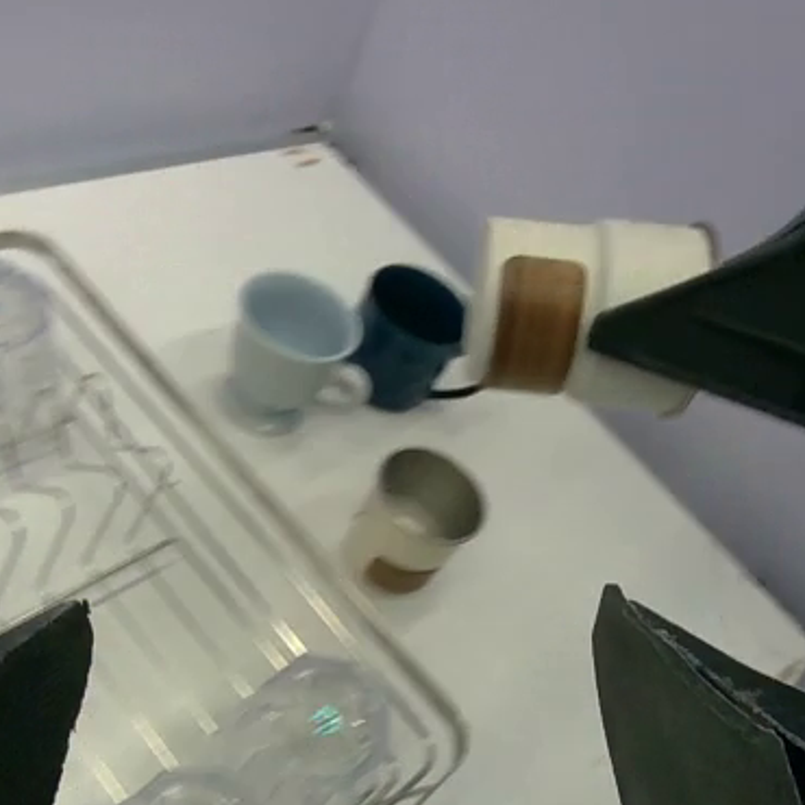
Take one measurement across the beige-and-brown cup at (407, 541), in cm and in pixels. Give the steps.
Physical size ≈ 10.1 cm
Edges: (383, 591), (449, 459)
Apparent size = sqrt((449 - 383)^2 + (591 - 459)^2) = 148 px
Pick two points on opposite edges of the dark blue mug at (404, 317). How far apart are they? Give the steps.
Physical size ≈ 11.0 cm
Edges: (399, 267), (414, 405)
Apparent size = sqrt((414 - 399)^2 + (405 - 267)^2) = 139 px
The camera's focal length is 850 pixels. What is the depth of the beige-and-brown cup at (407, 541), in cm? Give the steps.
Depth = focal length * physical size / apparent size = 850 * 10.1 / 148 = 58.0 cm
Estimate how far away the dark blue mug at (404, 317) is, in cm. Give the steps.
Depth = focal length * physical size / apparent size = 850 * 11.0 / 139 = 67.3 cm
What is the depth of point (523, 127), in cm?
79.8
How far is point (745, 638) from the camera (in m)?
0.718
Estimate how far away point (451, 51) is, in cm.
81.9
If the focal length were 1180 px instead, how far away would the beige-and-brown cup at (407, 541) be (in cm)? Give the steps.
Depth = focal length * physical size / apparent size = 1180 * 10.1 / 148 = 80.5 cm
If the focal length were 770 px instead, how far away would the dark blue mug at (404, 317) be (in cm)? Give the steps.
Depth = focal length * physical size / apparent size = 770 * 11.0 / 139 = 60.9 cm
